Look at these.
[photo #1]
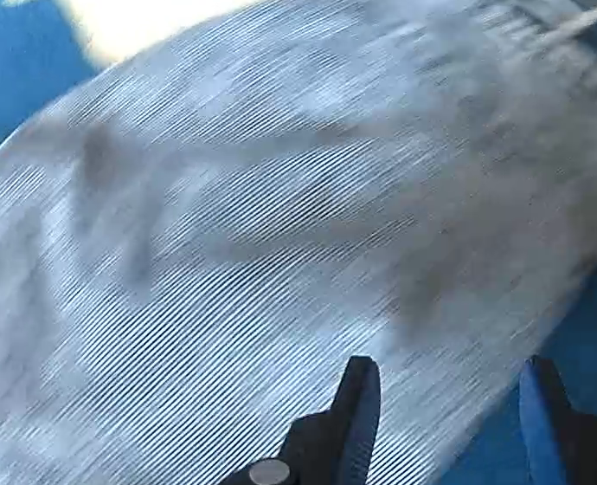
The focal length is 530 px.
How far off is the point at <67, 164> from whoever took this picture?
162 mm
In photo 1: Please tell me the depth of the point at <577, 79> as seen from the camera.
202 mm
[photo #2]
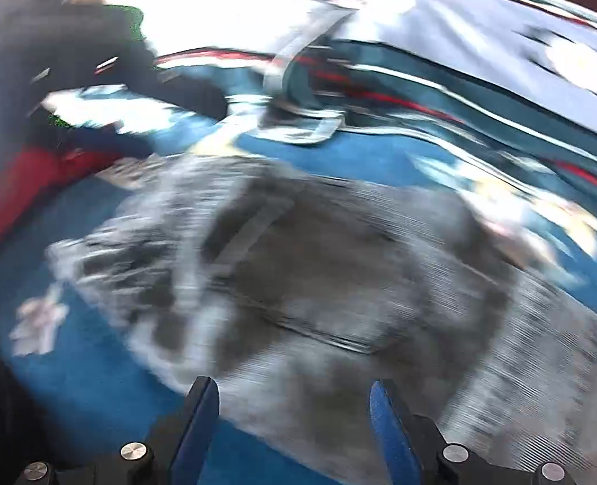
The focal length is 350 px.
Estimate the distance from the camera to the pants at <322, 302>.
207 mm
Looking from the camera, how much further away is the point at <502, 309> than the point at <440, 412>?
42 mm
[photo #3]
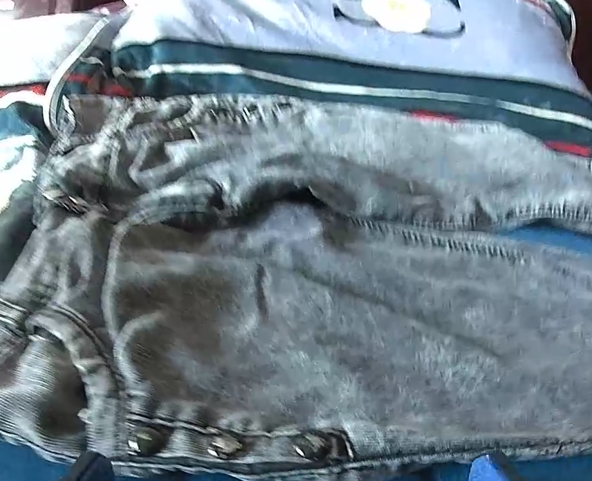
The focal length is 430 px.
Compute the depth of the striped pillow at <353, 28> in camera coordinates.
478 mm
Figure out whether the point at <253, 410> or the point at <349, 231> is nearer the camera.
the point at <253, 410>
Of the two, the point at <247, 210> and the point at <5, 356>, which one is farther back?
the point at <247, 210>
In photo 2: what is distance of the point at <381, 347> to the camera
189 mm
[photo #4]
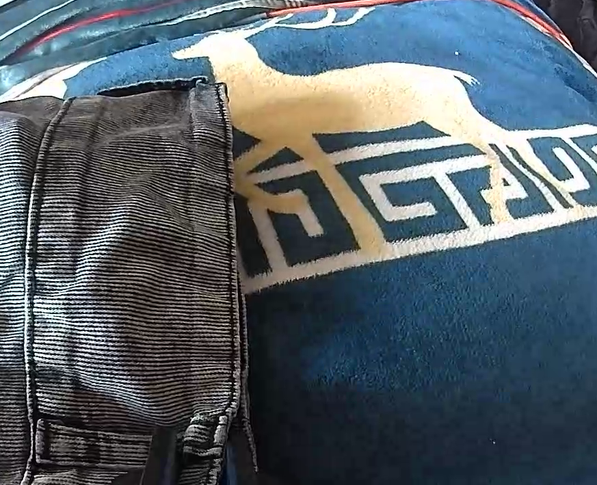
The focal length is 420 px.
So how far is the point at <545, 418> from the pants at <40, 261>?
170 mm
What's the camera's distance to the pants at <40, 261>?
106 mm
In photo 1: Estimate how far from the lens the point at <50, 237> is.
154 mm
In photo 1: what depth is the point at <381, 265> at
162 mm
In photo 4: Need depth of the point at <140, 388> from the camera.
103 mm
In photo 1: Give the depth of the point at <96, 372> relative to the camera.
150 mm
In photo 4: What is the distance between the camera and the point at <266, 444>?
117 mm
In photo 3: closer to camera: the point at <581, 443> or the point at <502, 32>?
the point at <581, 443>
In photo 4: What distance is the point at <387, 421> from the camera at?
121 mm
